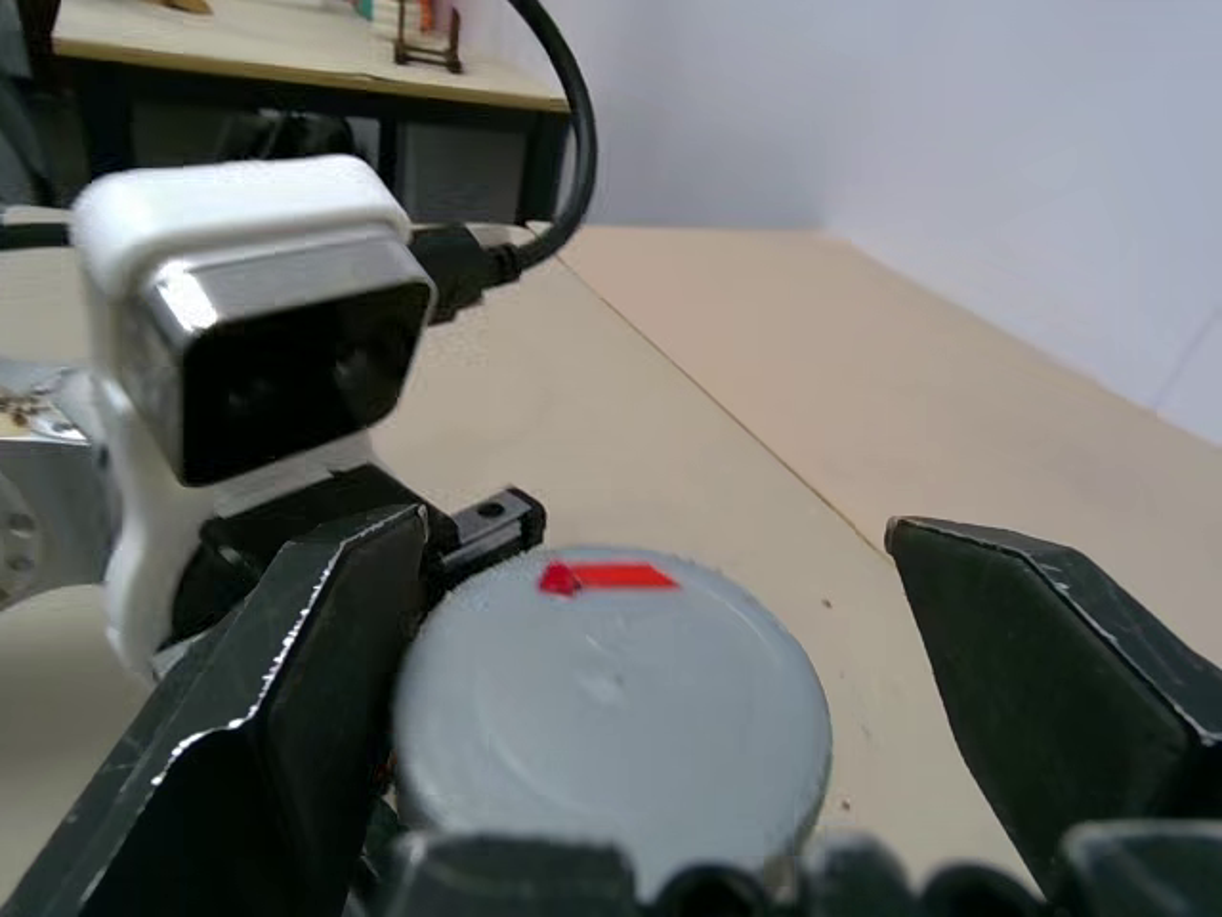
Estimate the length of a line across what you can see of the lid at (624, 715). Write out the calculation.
Actual span ≈ 4.4 cm
Edges: (410, 654), (828, 774)
Span in the image = √((828 − 410)² + (774 − 654)²) = 435 px
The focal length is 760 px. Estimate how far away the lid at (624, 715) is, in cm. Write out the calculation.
Distance = focal length × actual span / span in the image = 760 × 4.4 / 435 = 7.7 cm
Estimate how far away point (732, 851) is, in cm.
6.7
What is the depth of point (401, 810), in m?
0.069
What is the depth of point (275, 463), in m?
0.138
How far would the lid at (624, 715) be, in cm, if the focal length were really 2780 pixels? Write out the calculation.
Distance = focal length × actual span / span in the image = 2780 × 4.4 / 435 = 28.1 cm
